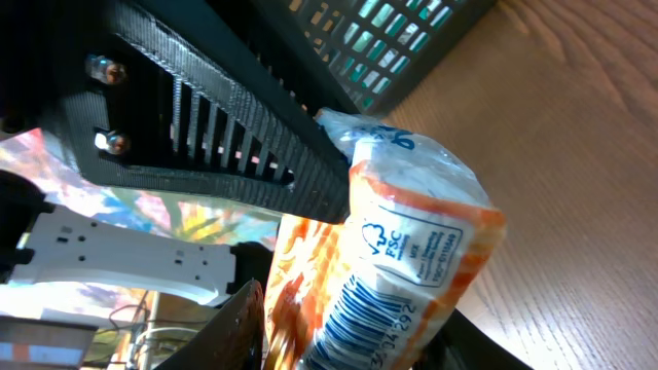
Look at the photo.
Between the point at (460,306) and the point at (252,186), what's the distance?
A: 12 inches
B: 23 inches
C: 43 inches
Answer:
A: 12 inches
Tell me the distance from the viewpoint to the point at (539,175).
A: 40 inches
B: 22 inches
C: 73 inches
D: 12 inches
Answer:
D: 12 inches
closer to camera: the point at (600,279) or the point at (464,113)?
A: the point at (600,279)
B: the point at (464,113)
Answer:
A: the point at (600,279)
